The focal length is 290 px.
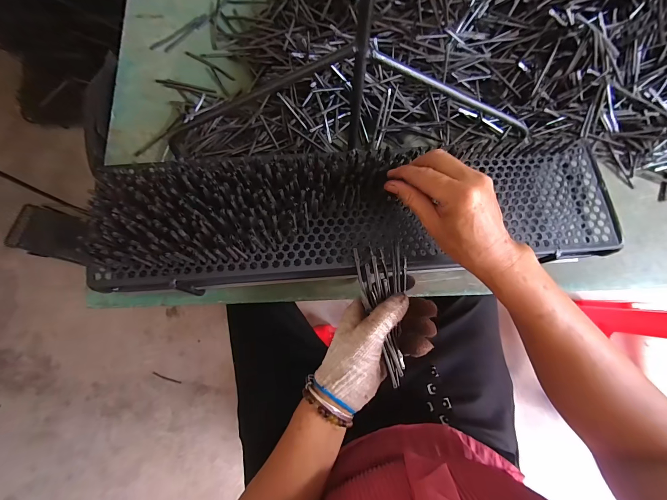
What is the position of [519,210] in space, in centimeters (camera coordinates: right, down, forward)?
(21.7, -4.6, 33.4)

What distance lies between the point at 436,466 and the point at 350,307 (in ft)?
0.529

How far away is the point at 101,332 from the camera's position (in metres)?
0.932

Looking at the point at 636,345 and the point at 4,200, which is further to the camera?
the point at 4,200

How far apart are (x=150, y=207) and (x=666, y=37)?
72.8 cm

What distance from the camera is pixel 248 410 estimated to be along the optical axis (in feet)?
1.492

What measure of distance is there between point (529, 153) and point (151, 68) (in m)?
0.580

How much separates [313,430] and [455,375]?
0.782 feet

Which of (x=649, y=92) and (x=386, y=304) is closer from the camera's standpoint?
(x=386, y=304)

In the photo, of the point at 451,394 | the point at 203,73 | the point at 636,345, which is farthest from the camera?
the point at 636,345

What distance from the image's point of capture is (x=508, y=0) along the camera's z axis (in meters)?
0.399

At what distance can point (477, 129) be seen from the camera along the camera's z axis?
0.438 metres

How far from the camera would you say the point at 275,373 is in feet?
1.607

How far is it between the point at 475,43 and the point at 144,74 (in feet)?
1.664

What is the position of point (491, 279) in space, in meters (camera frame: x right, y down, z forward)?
(0.140, 0.026, 0.253)

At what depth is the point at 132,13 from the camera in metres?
0.499

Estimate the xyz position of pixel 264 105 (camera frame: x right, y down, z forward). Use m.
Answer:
(-0.106, -0.221, 0.438)

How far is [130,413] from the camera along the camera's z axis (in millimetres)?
902

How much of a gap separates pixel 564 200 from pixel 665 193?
0.851ft

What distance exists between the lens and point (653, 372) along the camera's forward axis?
3.181 ft

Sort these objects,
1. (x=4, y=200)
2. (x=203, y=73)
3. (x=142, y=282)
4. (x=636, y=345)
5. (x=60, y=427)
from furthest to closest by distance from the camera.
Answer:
1. (x=4, y=200)
2. (x=636, y=345)
3. (x=60, y=427)
4. (x=203, y=73)
5. (x=142, y=282)

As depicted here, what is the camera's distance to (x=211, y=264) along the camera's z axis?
31.3 cm
